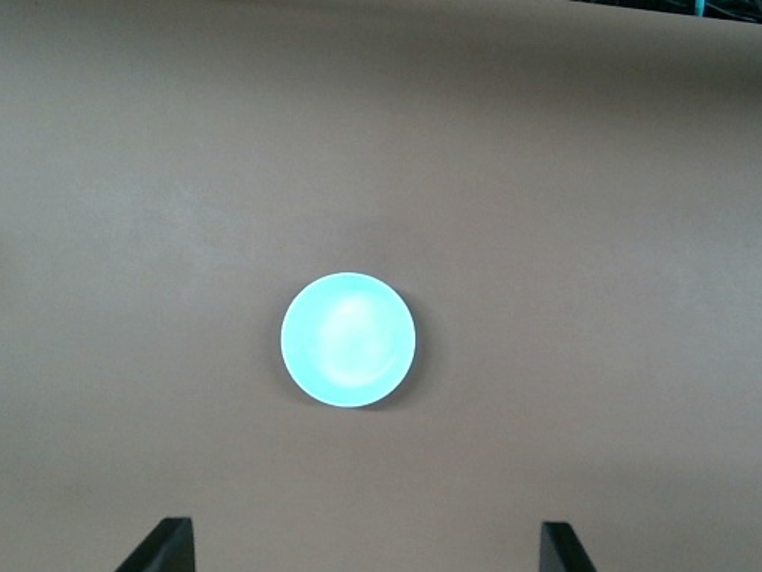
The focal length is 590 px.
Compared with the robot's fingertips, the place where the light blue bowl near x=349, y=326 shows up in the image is higher.
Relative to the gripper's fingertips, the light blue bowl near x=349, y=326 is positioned 0.04 meters left, 0.01 meters up and 0.40 meters forward.
